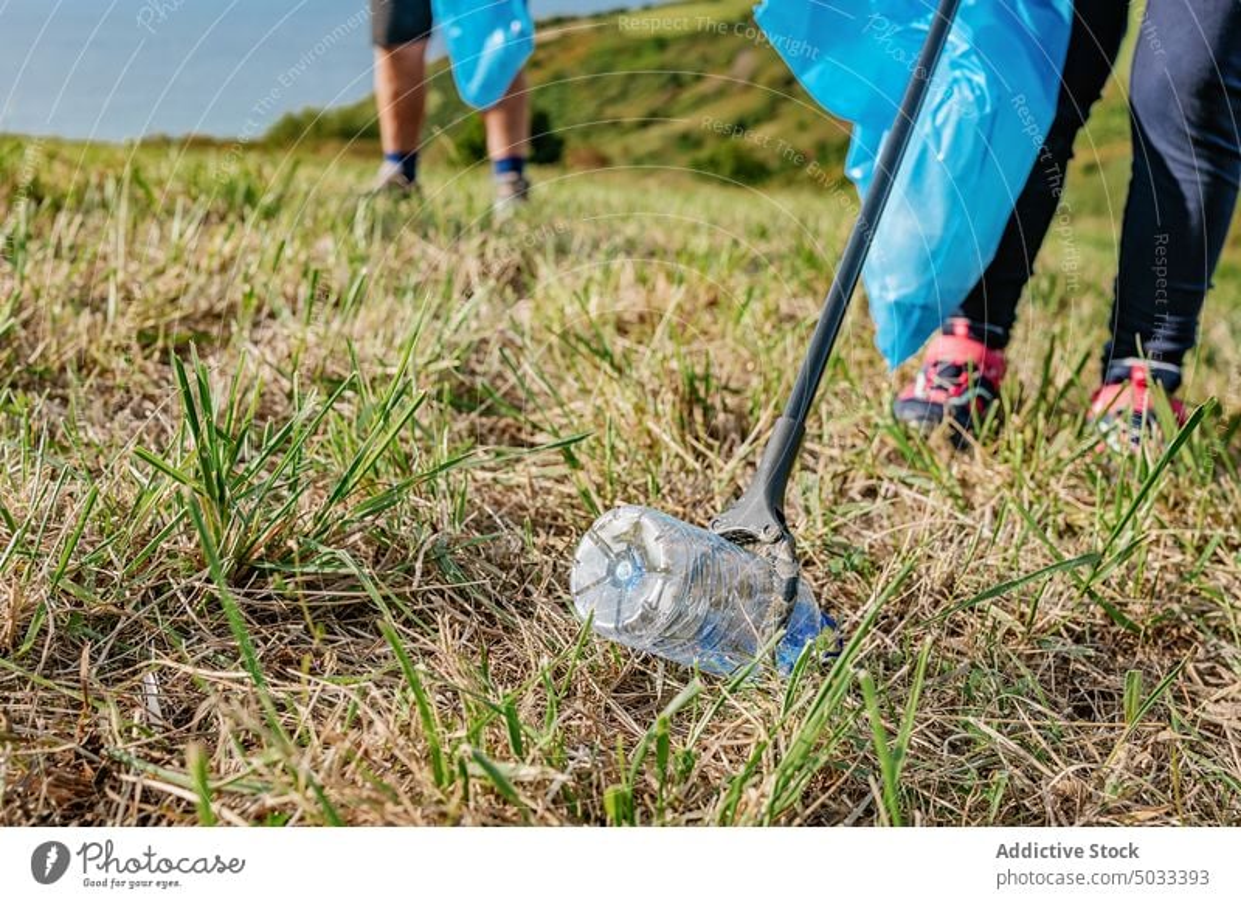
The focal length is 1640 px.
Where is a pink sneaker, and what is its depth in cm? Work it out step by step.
Location: (953, 382)
Edge pixels: (917, 429), (984, 345)
Apparent span = √((984 - 917)² + (429 - 345)²) = 107 px
Real span ≈ 11.9 cm
Distance = focal length · real span / apparent span = 1640 · 11.9 / 107 = 182.4 cm
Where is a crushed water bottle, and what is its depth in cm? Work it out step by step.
Location: (686, 593)
Edge pixels: (577, 556), (832, 646)
Apparent span = √((832 - 577)² + (646 - 556)²) = 270 px
Real span ≈ 22.6 cm
Distance = focal length · real span / apparent span = 1640 · 22.6 / 270 = 137.3 cm
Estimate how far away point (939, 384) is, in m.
1.809
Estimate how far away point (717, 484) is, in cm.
162.2
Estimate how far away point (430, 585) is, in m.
1.426
